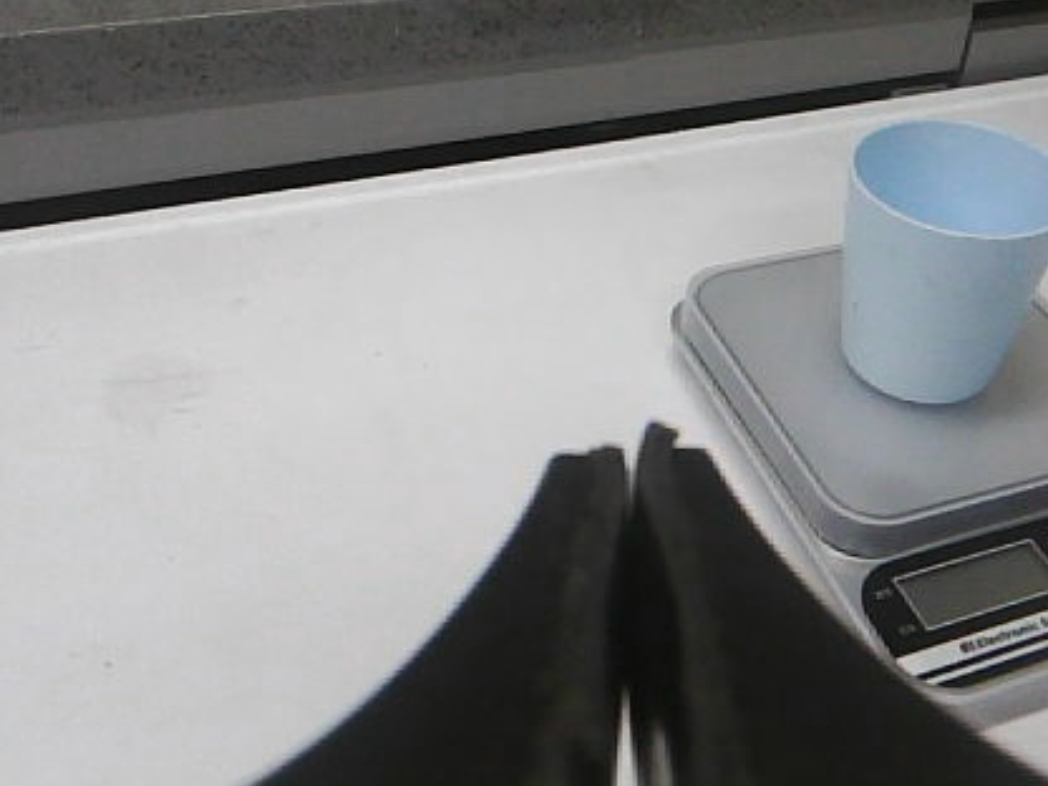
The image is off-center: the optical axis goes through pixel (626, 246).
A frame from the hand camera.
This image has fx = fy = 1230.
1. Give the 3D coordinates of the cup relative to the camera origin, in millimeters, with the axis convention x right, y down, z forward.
(93, -7, 394)
